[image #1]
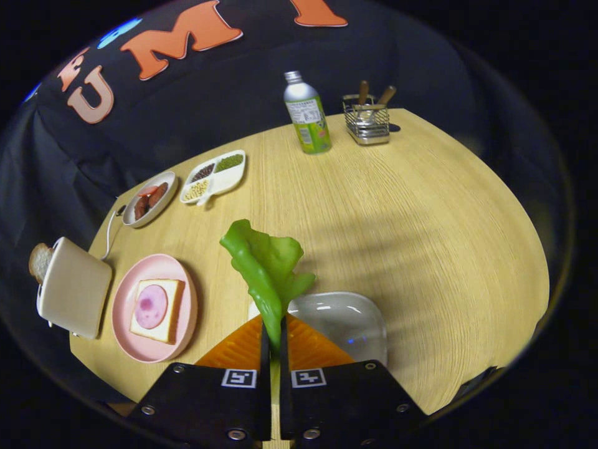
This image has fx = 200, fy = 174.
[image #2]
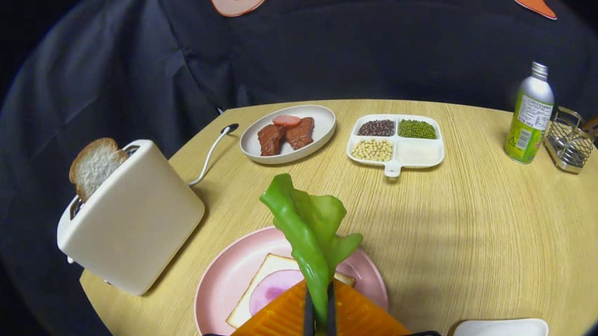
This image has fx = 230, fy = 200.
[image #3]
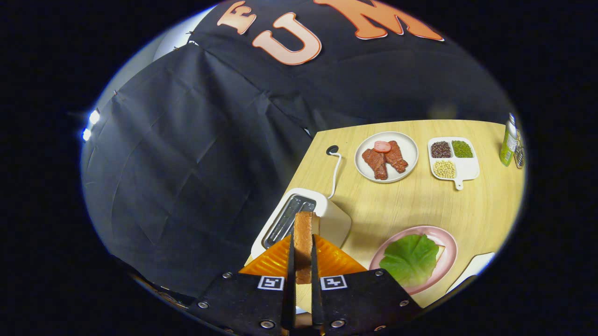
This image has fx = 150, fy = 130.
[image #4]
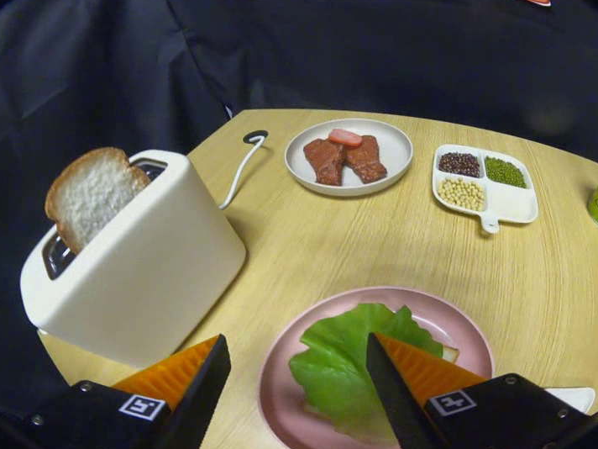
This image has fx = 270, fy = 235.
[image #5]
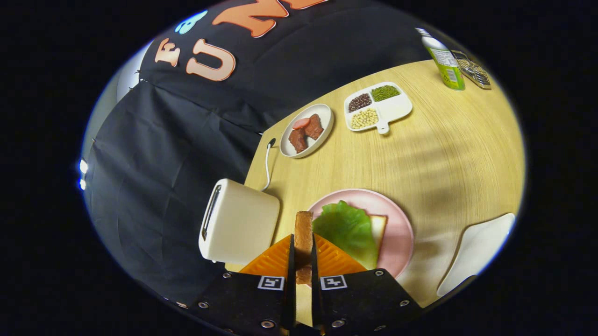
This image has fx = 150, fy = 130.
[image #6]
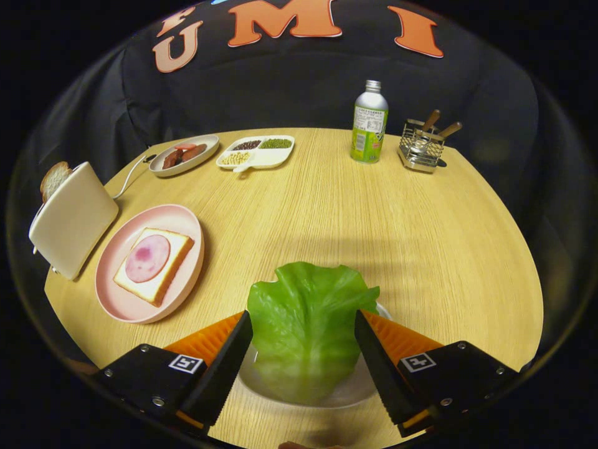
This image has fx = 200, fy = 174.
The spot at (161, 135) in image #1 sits 22.7 in from the camera.
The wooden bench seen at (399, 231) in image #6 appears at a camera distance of 10.0 in.
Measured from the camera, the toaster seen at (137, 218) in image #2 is 9.3 in away.
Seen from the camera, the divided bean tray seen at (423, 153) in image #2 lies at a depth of 12.3 in.
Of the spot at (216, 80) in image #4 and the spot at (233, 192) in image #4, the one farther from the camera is the spot at (216, 80) in image #4.
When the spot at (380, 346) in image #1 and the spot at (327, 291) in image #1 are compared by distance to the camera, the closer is the spot at (380, 346) in image #1.
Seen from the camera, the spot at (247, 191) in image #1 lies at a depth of 14.2 in.
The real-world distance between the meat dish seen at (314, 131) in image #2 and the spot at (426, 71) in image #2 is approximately 14.2 in.
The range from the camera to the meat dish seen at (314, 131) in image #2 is 18.3 in.
